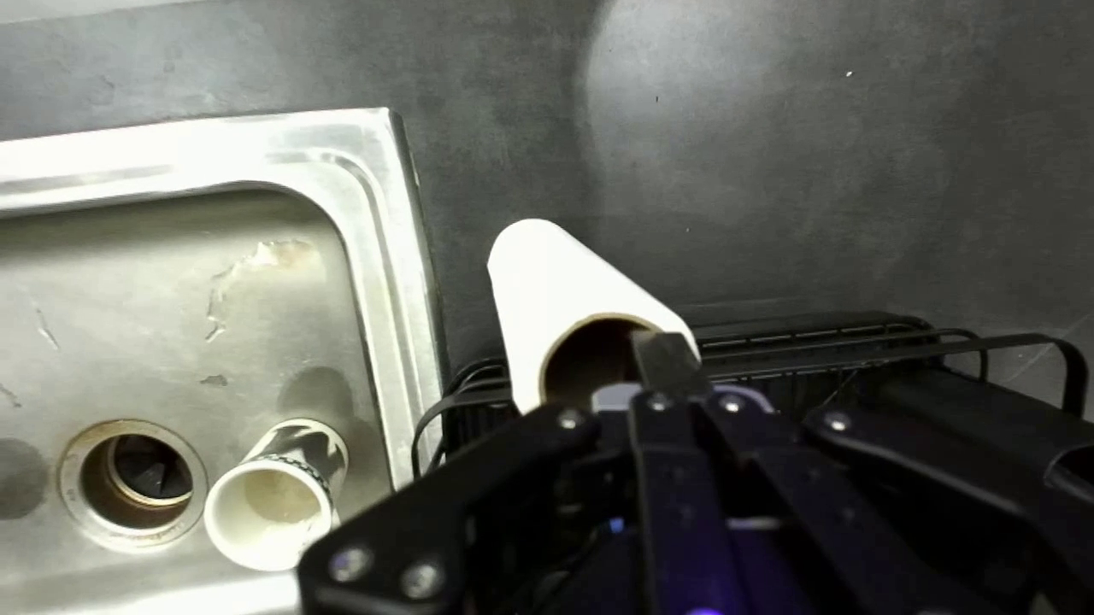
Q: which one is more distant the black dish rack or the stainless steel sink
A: The stainless steel sink
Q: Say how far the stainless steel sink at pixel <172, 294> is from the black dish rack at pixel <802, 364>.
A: 18.3 inches
